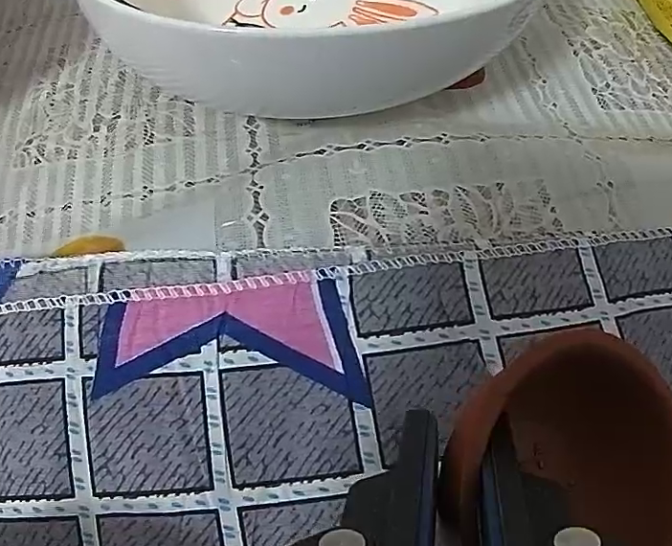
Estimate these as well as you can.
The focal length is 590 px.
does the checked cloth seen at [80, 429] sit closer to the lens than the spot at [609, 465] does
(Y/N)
N
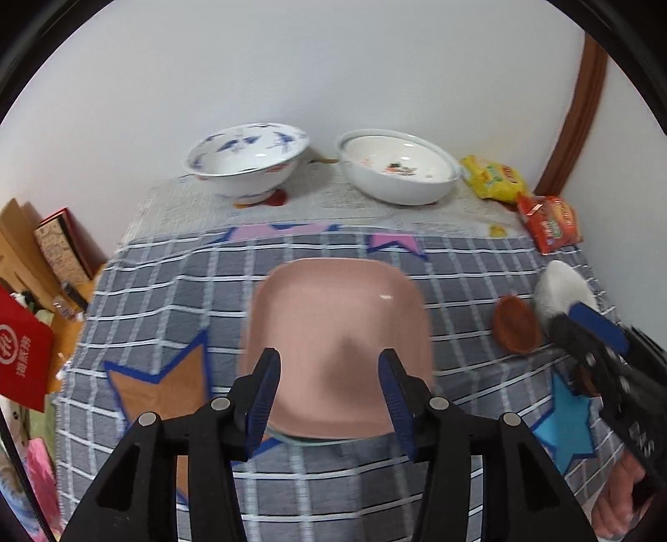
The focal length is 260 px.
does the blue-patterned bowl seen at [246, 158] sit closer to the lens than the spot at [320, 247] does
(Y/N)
N
